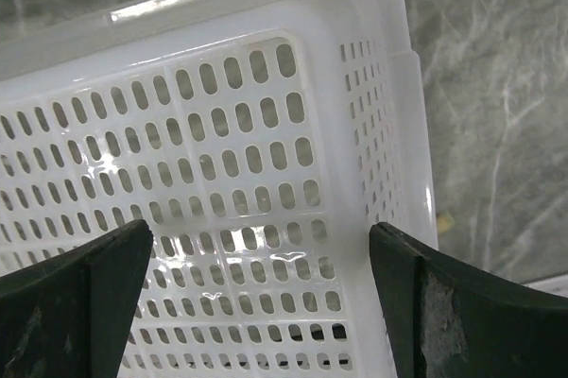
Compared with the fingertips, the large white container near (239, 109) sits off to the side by 0.9 centimeters to the left.
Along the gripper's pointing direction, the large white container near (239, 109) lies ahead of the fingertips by 2.5 centimeters.
